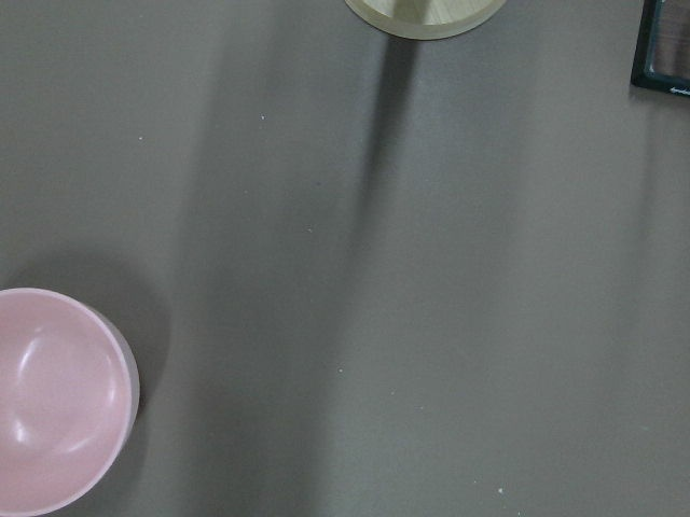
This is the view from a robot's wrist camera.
In this picture, how far from the camera is the surface at <18, 231> (inches)?
Answer: 13.8 in
What's the camera's distance to the surface at <32, 477> (inches)?
Answer: 12.2 in
Report the depth value at the surface at <167, 96>. Give it in inches.
Answer: 14.2 in
How far away does the surface at <469, 467> sit from the point where this was shot (inches)?
Answer: 13.2 in
